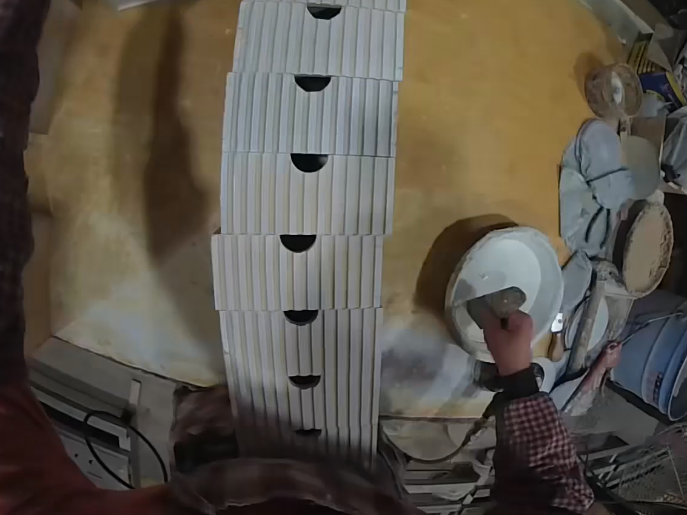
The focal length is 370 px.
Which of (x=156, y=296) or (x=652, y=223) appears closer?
(x=156, y=296)

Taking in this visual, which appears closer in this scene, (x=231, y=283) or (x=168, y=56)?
(x=231, y=283)

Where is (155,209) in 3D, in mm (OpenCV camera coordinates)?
(-247, -56, 441)

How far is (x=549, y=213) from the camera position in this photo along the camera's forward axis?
52.4 cm

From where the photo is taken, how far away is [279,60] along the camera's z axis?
25.8cm

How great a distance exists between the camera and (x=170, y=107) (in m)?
0.422

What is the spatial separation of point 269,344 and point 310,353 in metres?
0.036

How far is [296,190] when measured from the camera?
28.5cm

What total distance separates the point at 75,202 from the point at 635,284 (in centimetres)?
93.4

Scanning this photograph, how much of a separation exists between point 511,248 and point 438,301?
132 millimetres

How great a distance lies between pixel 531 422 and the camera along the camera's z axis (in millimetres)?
371

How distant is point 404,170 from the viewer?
1.580ft

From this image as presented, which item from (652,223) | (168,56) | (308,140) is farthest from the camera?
(652,223)

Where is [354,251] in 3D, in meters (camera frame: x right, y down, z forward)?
(0.009, -0.005, 0.304)

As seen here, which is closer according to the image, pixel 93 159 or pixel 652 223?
pixel 93 159

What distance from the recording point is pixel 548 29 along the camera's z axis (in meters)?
0.449

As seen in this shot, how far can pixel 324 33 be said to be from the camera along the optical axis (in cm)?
25.8

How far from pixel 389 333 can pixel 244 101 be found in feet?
1.251

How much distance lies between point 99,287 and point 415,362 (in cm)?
47.8

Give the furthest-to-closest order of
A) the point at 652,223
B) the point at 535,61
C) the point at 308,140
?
the point at 652,223 → the point at 535,61 → the point at 308,140

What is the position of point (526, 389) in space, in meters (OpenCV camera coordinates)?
(0.223, 0.172, 0.407)

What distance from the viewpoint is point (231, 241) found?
0.286 meters

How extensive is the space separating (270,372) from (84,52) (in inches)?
18.94
